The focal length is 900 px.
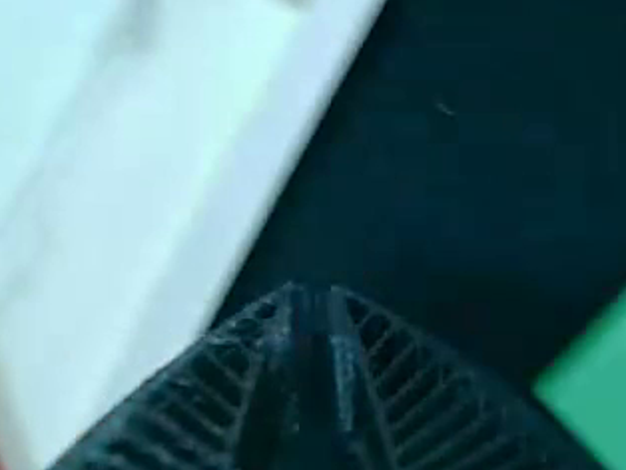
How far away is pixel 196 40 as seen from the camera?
156 millimetres

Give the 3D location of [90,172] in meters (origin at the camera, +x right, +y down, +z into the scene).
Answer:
(-0.037, -0.011, 0.154)

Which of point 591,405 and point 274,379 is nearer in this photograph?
point 274,379

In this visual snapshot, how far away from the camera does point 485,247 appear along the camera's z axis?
155mm

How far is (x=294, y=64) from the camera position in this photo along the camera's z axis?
0.155 m

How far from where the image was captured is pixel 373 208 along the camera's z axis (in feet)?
0.506

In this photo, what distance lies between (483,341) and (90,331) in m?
0.066

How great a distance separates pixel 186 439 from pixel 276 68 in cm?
7.6

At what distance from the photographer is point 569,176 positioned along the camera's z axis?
0.156m

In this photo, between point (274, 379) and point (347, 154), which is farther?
point (347, 154)

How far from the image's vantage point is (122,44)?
0.155 metres

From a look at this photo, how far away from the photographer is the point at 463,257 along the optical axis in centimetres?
15.5

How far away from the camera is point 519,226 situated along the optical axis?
0.156m

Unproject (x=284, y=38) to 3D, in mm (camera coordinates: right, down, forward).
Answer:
(-5, -34, 156)

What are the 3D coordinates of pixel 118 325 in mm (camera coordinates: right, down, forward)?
(-32, 15, 154)

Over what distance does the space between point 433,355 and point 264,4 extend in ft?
0.244

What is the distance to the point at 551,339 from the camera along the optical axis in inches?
6.14

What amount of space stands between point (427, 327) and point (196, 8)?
6.8 cm

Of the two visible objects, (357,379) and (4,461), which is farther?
(4,461)

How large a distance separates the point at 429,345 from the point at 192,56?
0.071m
